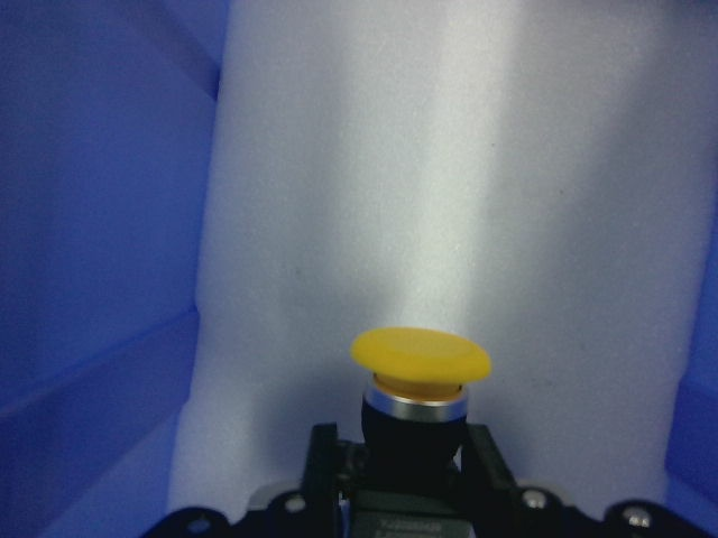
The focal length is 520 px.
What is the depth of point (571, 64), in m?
0.179
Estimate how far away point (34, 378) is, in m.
0.097
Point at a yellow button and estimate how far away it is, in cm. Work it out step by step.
Location: (422, 363)
Opposite edges: (353, 356), (489, 369)
Size in the image = √((489 − 353)² + (369 − 356)²) = 137 px
Physical size ≈ 4.1 cm
Depth = focal length × physical size ÷ size in the image = 520 × 4.1 ÷ 137 = 15.6 cm
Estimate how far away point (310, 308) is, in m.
0.184
